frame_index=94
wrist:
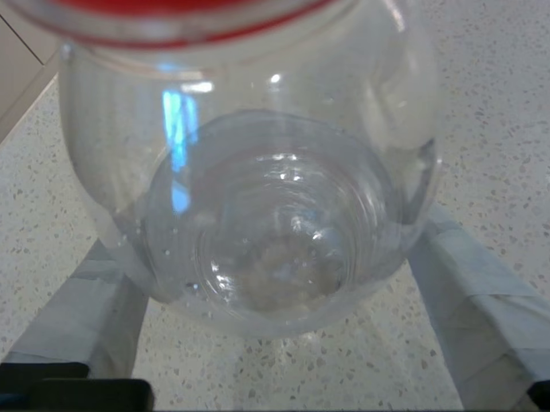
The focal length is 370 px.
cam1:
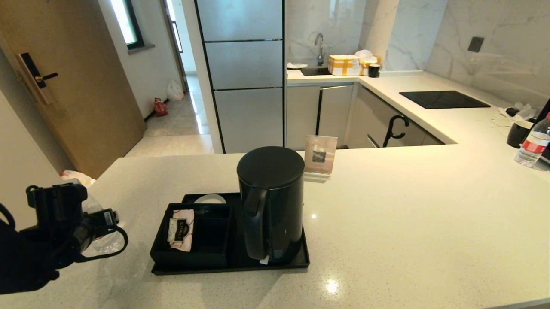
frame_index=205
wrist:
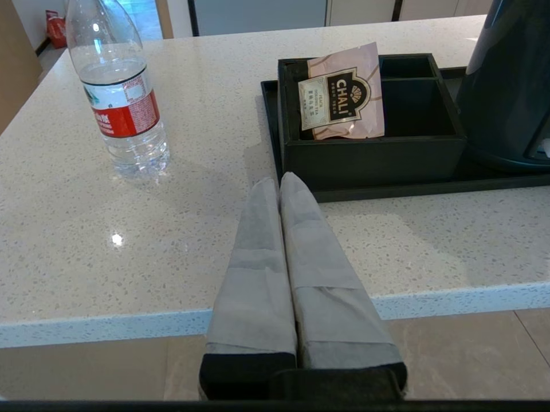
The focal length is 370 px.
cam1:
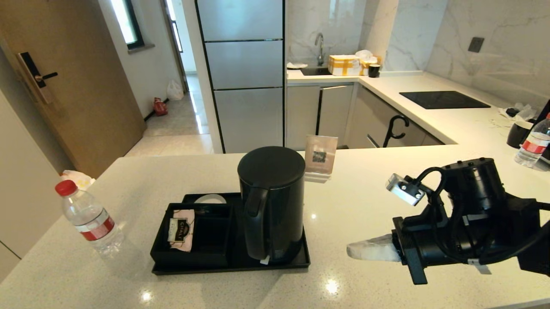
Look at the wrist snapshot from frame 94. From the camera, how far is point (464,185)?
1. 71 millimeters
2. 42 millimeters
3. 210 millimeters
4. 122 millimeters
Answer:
3
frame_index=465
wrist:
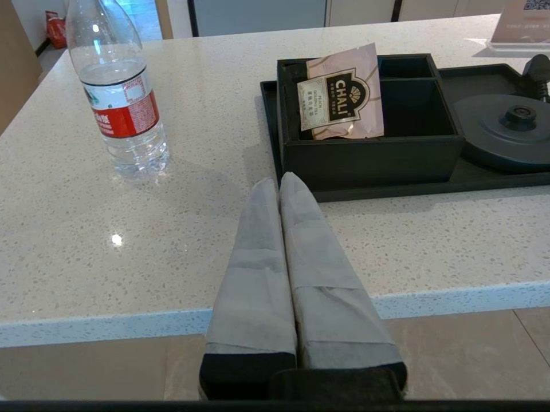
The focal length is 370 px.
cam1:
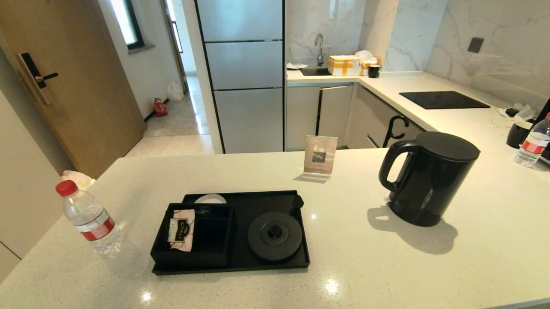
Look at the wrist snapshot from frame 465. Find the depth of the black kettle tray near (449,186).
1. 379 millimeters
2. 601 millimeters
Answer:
1
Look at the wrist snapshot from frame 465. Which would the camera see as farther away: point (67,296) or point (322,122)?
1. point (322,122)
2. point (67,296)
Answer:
1
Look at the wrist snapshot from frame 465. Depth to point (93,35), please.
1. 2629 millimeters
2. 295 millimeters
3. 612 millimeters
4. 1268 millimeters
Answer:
2
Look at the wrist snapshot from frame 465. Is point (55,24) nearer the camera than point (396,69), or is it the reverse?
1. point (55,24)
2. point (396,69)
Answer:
2
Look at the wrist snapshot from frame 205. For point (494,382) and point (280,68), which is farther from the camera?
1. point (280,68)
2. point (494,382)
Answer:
2
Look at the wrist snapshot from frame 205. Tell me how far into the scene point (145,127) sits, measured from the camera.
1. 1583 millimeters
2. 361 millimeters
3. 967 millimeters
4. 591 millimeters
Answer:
2
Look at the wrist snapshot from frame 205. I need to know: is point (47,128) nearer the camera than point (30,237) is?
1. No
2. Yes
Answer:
1
